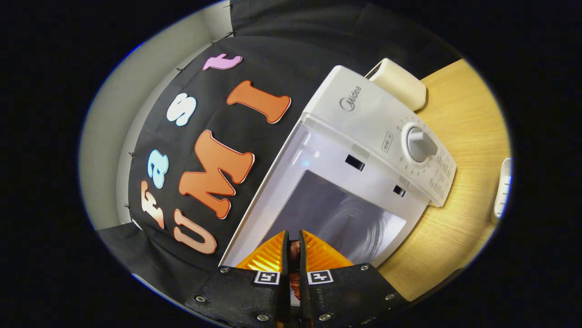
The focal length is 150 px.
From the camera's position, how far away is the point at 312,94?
542 millimetres

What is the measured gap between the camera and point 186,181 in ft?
1.759

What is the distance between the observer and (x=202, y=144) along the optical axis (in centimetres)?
53.7

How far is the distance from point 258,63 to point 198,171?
665 mm

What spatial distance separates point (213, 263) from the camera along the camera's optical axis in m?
0.519

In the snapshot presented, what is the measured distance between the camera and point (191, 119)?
21.27 inches

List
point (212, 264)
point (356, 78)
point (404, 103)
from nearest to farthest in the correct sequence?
point (356, 78) < point (404, 103) < point (212, 264)

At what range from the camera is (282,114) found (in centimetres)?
54.2

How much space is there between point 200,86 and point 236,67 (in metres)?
0.222

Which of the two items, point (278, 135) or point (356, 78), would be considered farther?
point (278, 135)

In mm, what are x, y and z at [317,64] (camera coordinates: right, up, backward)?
(124, 585, -544)

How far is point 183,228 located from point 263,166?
591mm

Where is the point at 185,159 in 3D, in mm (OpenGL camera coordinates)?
(-494, 43, -538)

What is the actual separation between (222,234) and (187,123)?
2.043 feet

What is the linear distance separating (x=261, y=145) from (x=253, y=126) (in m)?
0.094

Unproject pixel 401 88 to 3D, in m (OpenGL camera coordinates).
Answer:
(0.253, 0.209, -0.217)

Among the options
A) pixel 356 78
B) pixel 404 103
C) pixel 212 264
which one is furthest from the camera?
pixel 212 264

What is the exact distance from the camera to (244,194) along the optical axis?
539 millimetres

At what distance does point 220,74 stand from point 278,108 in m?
0.440

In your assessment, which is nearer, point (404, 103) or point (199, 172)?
point (404, 103)

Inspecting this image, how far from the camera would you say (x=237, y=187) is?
53.9 centimetres

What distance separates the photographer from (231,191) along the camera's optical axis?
538 millimetres
